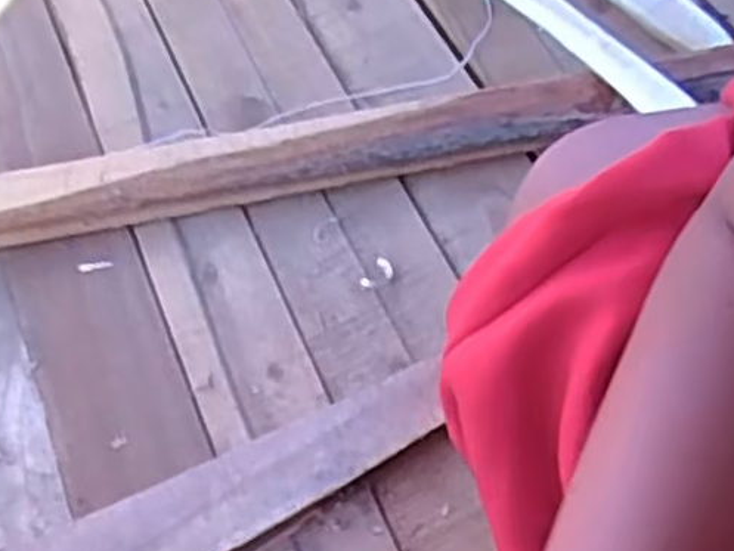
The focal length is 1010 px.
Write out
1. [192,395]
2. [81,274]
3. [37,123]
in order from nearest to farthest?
[192,395] → [81,274] → [37,123]

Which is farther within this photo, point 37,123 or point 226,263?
point 37,123

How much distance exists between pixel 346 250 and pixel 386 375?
10.2 centimetres

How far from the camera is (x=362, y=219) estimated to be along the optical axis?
2.213 ft

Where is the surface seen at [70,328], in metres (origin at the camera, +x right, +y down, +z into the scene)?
(-0.182, 0.032, 0.672)

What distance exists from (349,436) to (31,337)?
22.8cm

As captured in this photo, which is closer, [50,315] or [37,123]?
[50,315]

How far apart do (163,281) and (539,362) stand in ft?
0.998

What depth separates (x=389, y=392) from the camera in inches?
22.96

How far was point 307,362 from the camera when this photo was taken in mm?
622

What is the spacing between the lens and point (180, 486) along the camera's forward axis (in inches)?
22.54

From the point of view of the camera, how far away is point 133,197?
68.9 centimetres

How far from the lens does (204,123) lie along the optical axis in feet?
2.445

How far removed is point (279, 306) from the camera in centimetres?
65.1

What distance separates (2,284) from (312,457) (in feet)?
0.858

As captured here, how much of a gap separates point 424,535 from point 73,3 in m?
0.523

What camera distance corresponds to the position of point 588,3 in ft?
2.403

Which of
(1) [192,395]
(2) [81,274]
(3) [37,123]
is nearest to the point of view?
(1) [192,395]

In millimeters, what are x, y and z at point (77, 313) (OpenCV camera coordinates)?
(-179, 23, 677)

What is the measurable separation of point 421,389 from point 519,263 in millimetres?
144

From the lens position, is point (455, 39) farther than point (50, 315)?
Yes

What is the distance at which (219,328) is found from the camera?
648 millimetres

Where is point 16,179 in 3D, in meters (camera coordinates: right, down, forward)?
(-0.226, -0.065, 0.708)
